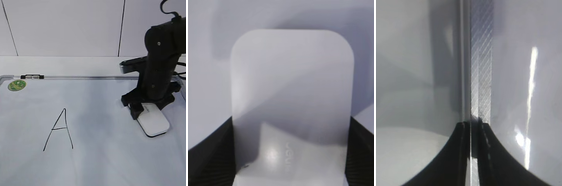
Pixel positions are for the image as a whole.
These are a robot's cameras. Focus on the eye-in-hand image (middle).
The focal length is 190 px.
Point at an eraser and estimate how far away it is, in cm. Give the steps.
Position in the image: (290, 85)
Endpoints: (231, 107), (351, 107)
Size in pixels = 351 - 231 = 120 px
Actual size ≈ 6.1 cm
Distance = focal length * actual size / size in pixels = 190 * 6.1 / 120 = 9.7 cm
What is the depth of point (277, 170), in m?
0.10
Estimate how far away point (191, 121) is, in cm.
14.5
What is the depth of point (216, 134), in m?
0.09
